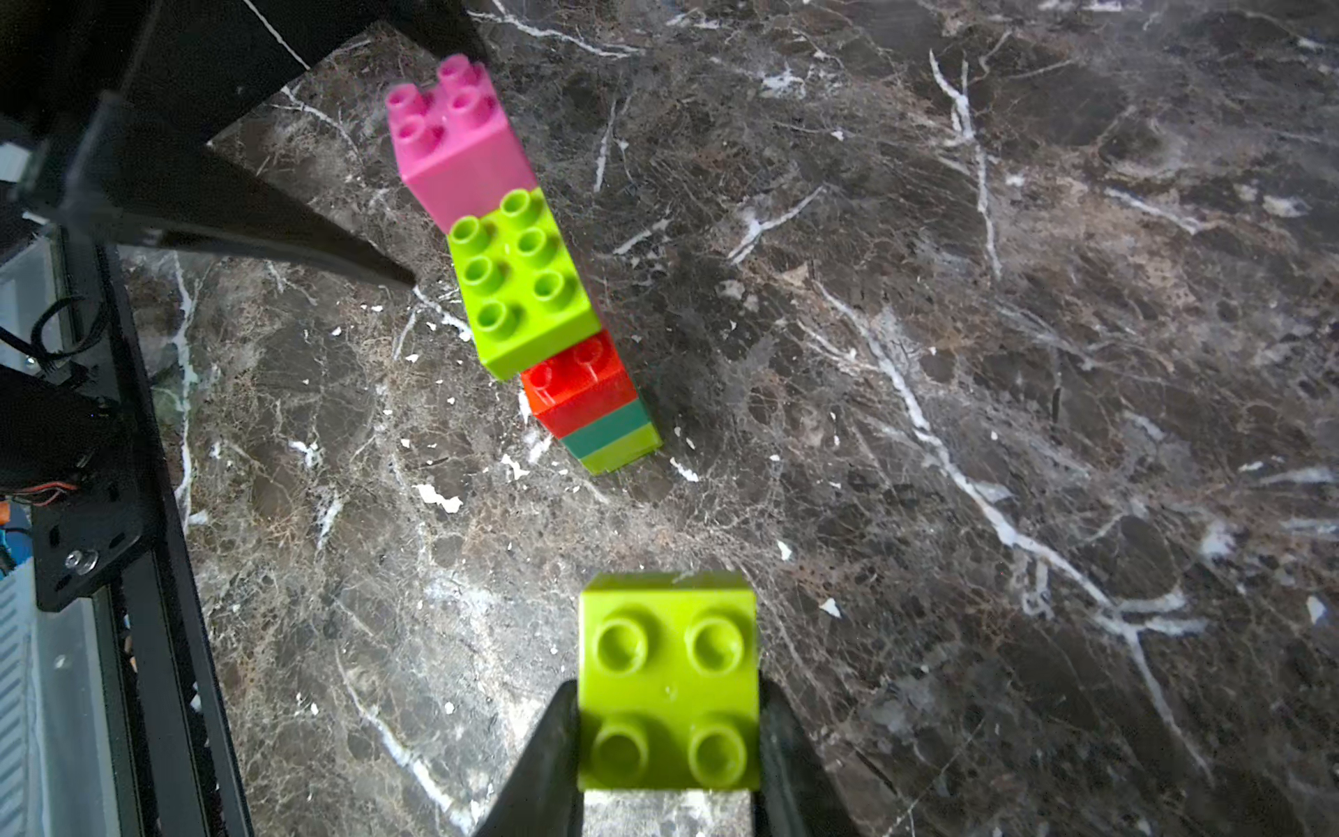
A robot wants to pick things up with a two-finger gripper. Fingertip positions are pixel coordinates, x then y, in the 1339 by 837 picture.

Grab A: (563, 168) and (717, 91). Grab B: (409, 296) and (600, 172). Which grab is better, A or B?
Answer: B

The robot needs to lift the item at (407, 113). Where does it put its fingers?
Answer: [[434, 292], [593, 209]]

